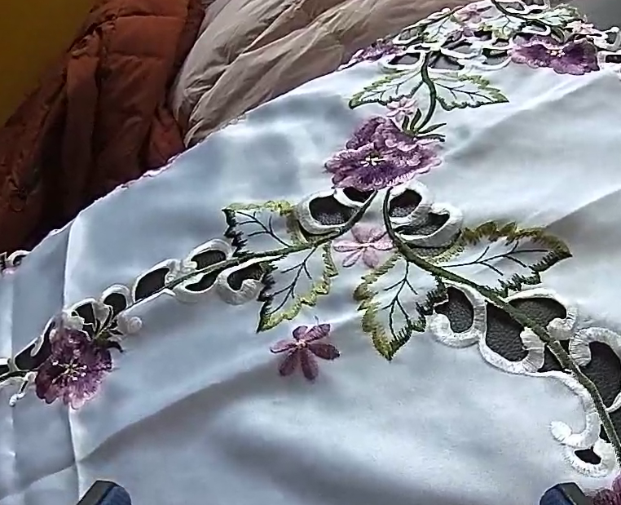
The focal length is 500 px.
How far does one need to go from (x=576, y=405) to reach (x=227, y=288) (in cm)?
17.1

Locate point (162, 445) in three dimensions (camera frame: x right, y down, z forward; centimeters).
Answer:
(-6.8, 8.5, 20.6)

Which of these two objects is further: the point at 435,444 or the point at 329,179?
the point at 329,179

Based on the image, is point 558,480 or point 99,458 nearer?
point 558,480

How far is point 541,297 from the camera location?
188mm

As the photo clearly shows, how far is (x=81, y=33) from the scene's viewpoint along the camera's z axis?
597 mm

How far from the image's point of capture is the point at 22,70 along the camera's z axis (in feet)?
2.38

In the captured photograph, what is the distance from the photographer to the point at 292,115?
339mm

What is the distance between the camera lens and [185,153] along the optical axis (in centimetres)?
36.5

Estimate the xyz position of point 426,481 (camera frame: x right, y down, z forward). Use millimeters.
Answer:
(40, 78, 157)

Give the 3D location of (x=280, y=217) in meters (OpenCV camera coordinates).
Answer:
(-0.016, -0.019, 0.272)

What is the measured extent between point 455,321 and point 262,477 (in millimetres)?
100

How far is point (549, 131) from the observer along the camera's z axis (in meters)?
0.25

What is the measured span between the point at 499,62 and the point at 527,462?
0.862ft

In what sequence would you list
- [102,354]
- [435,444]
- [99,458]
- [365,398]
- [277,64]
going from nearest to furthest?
[435,444], [365,398], [99,458], [102,354], [277,64]

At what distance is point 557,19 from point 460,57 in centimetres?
9.5

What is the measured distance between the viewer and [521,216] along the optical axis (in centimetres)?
21.7

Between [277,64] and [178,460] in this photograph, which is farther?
[277,64]

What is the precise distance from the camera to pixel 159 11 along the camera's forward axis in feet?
1.87

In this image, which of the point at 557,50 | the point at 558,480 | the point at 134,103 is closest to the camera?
the point at 558,480

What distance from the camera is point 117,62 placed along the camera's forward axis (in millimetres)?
532

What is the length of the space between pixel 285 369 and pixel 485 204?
121 mm

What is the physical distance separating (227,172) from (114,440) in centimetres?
18.0
